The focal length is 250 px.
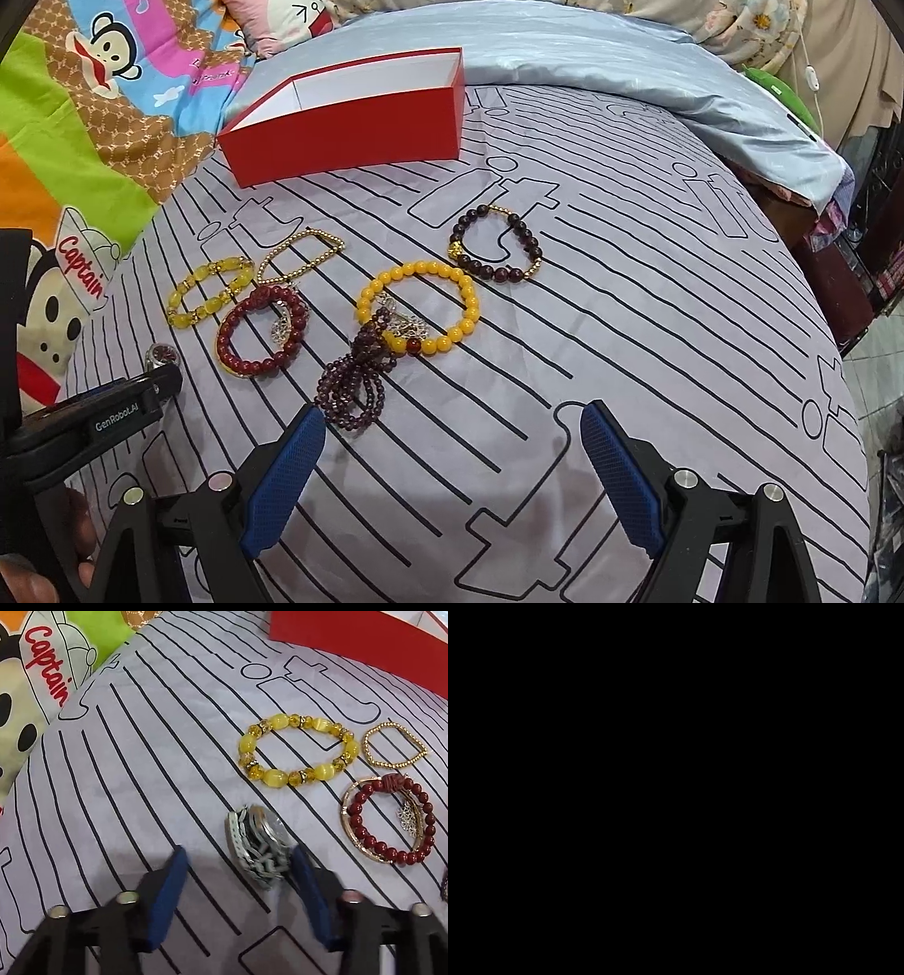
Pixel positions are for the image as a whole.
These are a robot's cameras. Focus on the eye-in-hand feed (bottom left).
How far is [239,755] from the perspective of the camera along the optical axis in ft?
0.50

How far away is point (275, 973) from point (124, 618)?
42.4 cm

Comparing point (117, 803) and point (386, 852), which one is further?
point (117, 803)

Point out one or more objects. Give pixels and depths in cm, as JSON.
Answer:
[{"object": "watch", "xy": [258, 846], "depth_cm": 11.9}]

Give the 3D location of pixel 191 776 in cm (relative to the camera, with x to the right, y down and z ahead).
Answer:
(-2.0, -1.0, 14.7)

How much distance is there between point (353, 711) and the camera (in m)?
0.17

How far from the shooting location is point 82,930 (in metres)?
0.06

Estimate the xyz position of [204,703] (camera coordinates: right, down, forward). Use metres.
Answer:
(-0.015, -0.064, 0.172)

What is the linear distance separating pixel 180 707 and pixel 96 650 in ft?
0.45

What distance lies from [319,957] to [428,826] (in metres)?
0.11

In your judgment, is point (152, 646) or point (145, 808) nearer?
point (145, 808)

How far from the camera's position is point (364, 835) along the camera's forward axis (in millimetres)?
122

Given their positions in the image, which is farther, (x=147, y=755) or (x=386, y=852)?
(x=147, y=755)

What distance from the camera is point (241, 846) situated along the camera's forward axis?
0.12 m

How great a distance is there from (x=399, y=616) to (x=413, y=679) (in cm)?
17.9

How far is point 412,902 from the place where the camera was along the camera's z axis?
105mm

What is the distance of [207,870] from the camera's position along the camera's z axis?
0.404 feet

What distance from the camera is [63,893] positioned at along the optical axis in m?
0.11
